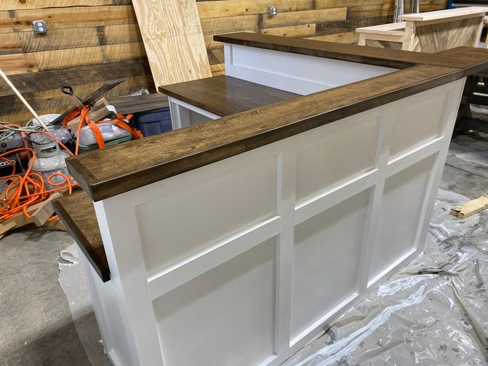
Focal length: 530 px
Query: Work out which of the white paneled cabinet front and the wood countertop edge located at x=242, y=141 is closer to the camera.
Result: The wood countertop edge is nearer the lens.
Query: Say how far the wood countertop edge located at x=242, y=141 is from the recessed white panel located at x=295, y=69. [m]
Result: approx 1.34 m
